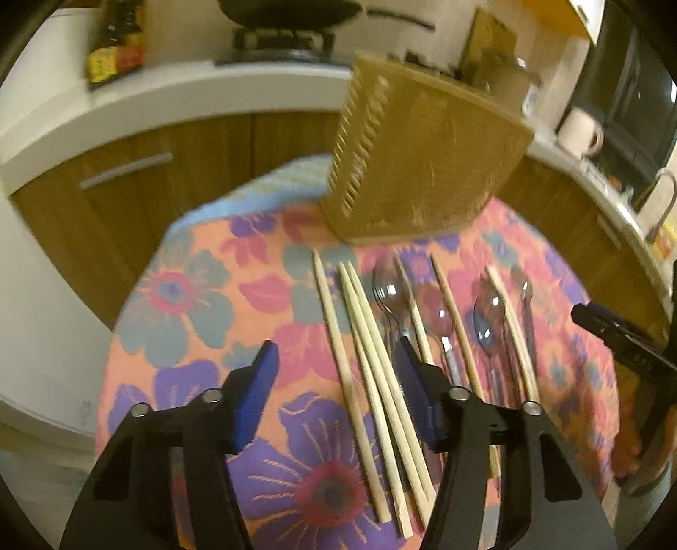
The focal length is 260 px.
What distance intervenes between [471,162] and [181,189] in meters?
0.344

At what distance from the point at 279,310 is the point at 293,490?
116 millimetres

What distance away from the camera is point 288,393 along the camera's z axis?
14.1 centimetres

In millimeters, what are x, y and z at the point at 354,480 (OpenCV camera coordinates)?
(10, 114, 117)

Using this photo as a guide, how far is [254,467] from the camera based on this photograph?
0.111m

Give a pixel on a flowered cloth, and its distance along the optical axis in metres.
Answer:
[190, 305], 0.158 metres

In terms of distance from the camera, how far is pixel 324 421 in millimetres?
136

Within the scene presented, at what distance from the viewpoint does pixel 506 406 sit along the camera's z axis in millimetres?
157

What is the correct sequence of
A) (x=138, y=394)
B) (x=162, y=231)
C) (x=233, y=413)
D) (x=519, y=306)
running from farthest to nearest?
(x=162, y=231), (x=519, y=306), (x=138, y=394), (x=233, y=413)

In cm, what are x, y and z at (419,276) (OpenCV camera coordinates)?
(7.0, -0.4, 21.7)

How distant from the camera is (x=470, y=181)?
0.653 ft

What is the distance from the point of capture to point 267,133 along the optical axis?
28.8 centimetres

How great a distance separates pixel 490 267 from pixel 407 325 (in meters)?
0.134

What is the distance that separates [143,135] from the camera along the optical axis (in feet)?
0.666

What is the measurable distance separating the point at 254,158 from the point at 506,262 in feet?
1.138

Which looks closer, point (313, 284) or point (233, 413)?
point (233, 413)

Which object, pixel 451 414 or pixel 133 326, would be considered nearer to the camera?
pixel 451 414

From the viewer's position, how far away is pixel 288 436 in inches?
4.97

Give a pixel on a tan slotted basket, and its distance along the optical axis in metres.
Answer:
[418, 156], 0.159 metres
